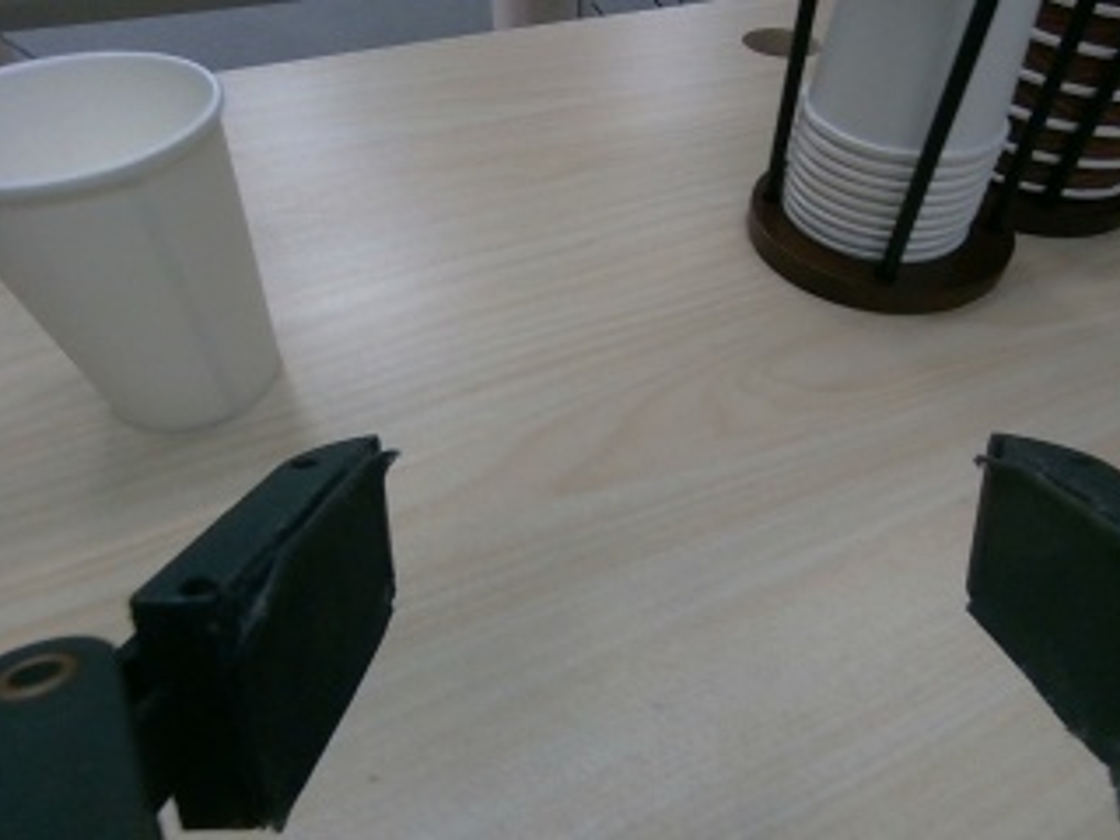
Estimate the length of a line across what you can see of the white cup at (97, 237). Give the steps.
Actual size ≈ 7.0 cm
Opposite edges: (25, 305), (222, 122)
Size in pixels = √((222 − 25)² + (305 − 122)²) = 269 px
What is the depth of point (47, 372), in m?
0.250
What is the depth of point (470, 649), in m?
0.189
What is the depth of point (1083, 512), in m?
0.077
